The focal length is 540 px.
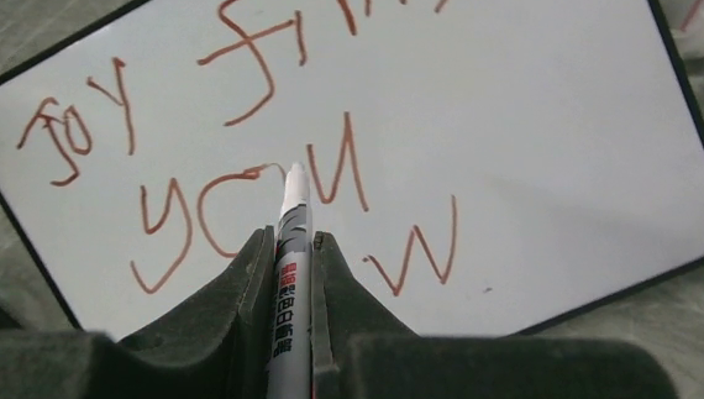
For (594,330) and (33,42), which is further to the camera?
(33,42)

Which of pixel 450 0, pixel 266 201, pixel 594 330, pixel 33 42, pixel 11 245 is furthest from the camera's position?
pixel 33 42

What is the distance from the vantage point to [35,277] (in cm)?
49.9

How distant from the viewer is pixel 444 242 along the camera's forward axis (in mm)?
345

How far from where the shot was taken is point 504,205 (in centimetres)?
33.9

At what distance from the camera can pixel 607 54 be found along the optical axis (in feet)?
1.039

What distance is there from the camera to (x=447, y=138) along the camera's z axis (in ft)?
1.079

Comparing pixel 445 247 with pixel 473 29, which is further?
pixel 445 247

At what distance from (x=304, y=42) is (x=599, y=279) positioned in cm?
23.6

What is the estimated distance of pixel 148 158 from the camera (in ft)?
1.091

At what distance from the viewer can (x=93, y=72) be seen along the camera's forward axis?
0.320 m

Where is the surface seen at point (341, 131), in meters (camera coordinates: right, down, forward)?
(-0.007, -0.042, 0.328)

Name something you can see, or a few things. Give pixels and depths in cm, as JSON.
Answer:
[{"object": "white marker", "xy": [287, 313], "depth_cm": 11.2}]

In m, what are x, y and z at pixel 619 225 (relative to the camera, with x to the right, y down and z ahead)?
(0.164, 0.016, 0.342)

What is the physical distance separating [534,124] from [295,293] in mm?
249

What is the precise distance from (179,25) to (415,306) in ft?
0.758

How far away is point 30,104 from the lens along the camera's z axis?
1.065 feet
